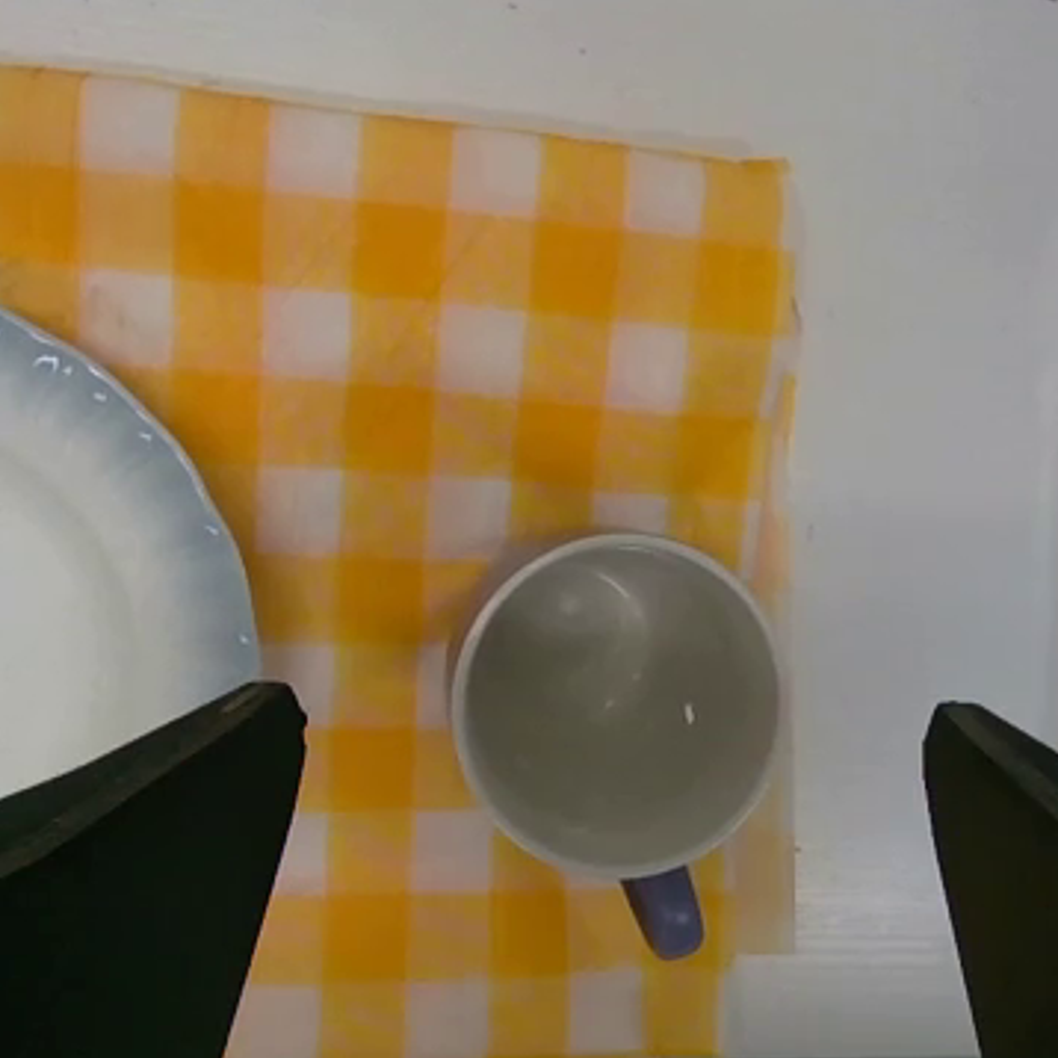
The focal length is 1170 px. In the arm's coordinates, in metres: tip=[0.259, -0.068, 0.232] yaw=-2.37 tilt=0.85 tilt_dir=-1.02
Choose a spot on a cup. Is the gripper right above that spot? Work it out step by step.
Cup: pixel (616, 687)
Spot straight below the gripper: (470, 605)
Error right in the image ≈ 0.044 m
Error up in the image ≈ -0.026 m
Image right, in the arm's axes = (cos(yaw), sin(yaw)) = (cos(-2.37), sin(-2.37)) = (-0.717, -0.697)
Image up, in the arm's axes = (-sin(yaw), cos(yaw)) = (0.697, -0.717)
Move = error right × image right + error up × image up = 0.044 × (-0.717, -0.697) + (-0.026) × (0.697, -0.717) = (-0.050, -0.012) m
Goal = tip + move = (0.259, -0.068) + (-0.050, -0.012) = (0.209, -0.080) m
Length of the move = √((-0.050)² + (-0.012)²) = 0.051 m
Lined up (within 0.02 m)? 0.051 ≥ 0.02, so no
